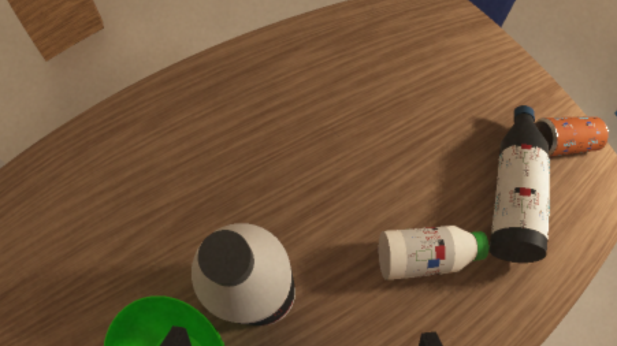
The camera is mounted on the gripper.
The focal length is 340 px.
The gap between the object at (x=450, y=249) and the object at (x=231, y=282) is 3.4 inches.
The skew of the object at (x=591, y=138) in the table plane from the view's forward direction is 81 deg.
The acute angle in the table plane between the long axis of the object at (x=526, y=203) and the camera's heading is 19 deg.
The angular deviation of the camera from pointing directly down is 27 deg.
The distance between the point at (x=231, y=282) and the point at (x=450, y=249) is 8.1 inches.
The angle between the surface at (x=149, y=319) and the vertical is 40 deg.
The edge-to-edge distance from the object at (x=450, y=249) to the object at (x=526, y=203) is 0.3 inches.
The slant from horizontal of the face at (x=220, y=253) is 0 deg.
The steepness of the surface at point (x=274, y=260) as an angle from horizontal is 55 deg.
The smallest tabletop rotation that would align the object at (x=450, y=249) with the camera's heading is 86 deg.
